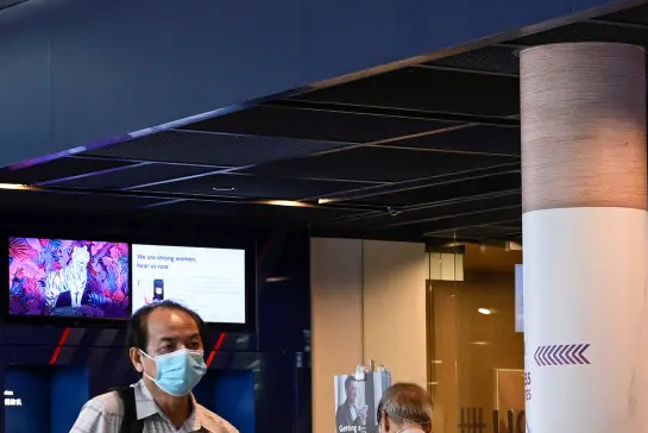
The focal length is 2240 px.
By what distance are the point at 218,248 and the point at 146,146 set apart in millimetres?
2696

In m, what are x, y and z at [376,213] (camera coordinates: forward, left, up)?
(12.57, -0.29, 0.02)

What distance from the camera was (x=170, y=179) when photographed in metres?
11.3

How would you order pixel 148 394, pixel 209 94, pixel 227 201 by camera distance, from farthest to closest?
pixel 227 201, pixel 209 94, pixel 148 394

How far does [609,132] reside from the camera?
7.83m

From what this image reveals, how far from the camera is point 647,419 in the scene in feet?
25.6

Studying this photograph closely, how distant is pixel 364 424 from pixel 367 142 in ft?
8.77

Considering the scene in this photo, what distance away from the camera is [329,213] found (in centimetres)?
1261

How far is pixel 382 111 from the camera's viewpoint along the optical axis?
942 centimetres

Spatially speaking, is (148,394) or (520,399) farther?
(520,399)

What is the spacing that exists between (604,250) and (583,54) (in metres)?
0.70

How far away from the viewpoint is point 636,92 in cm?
792

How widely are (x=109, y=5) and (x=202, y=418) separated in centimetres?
373

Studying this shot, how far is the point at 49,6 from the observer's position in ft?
33.3

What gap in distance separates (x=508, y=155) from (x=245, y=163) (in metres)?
1.25

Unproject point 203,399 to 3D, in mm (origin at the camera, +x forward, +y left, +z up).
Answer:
(12849, 689, -1047)

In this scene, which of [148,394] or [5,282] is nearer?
[148,394]

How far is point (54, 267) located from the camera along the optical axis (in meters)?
12.4

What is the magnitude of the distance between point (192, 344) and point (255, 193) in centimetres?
567

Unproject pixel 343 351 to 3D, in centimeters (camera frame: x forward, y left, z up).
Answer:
(1300, -11, -78)

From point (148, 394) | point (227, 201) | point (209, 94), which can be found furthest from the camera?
point (227, 201)

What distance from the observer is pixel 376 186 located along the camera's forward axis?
1157 centimetres

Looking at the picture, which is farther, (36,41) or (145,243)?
(145,243)
